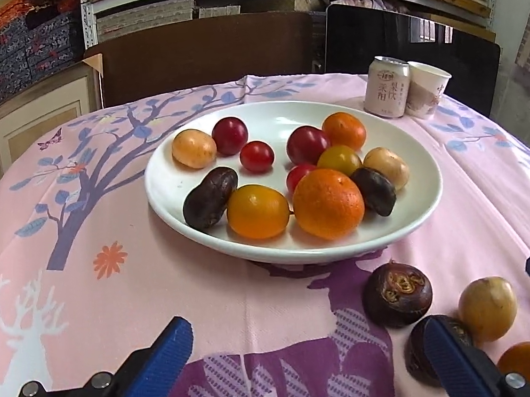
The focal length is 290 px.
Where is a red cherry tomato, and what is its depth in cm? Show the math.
Position in the image: (255, 156)
Endpoints: (239, 157), (274, 157)
Size in the image = 274 - 239 = 35 px
Physical size ~ 3.0 cm
Distance = focal length * physical size / size in the image = 290 * 3.0 / 35 = 24.9 cm
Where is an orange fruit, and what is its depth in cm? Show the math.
Position in the image: (329, 205)
Endpoints: (308, 174), (345, 235)
Size in the image = sqrt((345 - 308)**2 + (235 - 174)**2) = 71 px
Physical size ~ 4.5 cm
Distance = focal length * physical size / size in the image = 290 * 4.5 / 71 = 18.4 cm
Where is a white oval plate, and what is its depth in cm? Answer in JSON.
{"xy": [271, 122], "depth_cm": 31.9}
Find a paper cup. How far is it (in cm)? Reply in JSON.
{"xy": [428, 84], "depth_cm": 36.5}
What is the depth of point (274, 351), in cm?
14.8
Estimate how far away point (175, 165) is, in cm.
24.6
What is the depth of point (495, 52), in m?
1.02
